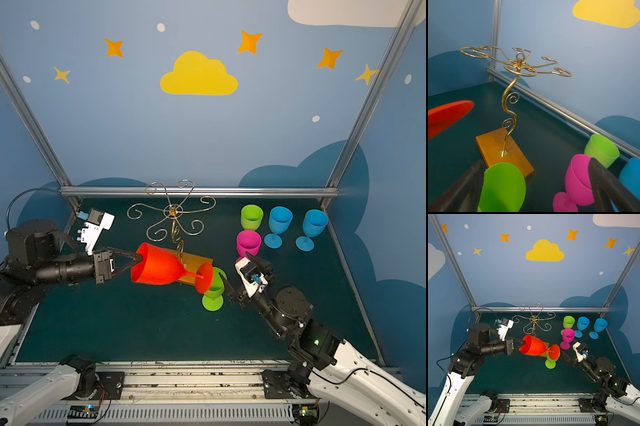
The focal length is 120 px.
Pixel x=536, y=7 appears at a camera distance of 587 millimetres.
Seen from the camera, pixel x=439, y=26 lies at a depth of 546 millimetres.
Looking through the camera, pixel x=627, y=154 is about 558 millimetres away.
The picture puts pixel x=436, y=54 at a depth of 590 millimetres.
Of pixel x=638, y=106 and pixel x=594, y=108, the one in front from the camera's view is pixel x=638, y=106.
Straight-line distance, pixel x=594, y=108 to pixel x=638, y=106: 166 millimetres.
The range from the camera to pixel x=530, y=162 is 452 millimetres.
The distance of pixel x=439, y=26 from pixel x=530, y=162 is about 716 millimetres.
